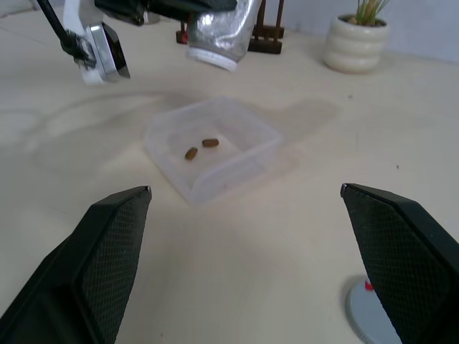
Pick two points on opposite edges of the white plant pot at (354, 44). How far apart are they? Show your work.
Real size ≈ 9.5 cm
Edge pixels: (327, 39), (382, 50)
Size in pixels = √((382 − 327)² + (50 − 39)²) = 56 px
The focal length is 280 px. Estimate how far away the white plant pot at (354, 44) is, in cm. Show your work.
Depth = focal length × real size / size in pixels = 280 × 9.5 / 56 = 47.5 cm
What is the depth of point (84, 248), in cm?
6.1
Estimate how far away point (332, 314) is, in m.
0.178
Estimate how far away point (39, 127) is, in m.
0.334
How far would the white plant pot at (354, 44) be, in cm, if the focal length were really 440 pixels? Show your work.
Depth = focal length × real size / size in pixels = 440 × 9.5 / 56 = 74.6 cm
